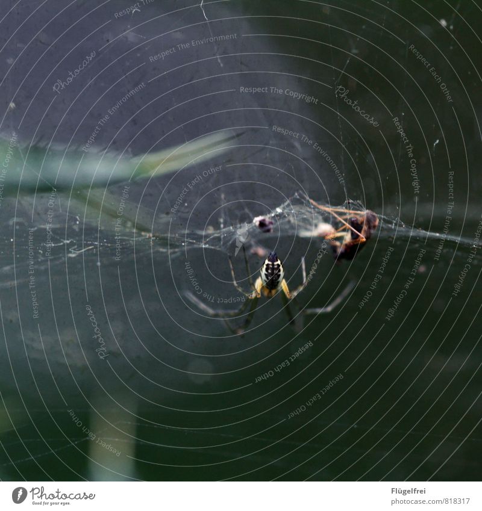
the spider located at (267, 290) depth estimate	7.4 centimeters
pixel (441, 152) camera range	7.6 centimeters
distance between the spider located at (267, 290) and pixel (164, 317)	1.2 centimeters
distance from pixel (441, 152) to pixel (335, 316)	2.2 centimeters
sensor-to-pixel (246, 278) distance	7.4 centimeters
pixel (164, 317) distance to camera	7.4 centimeters
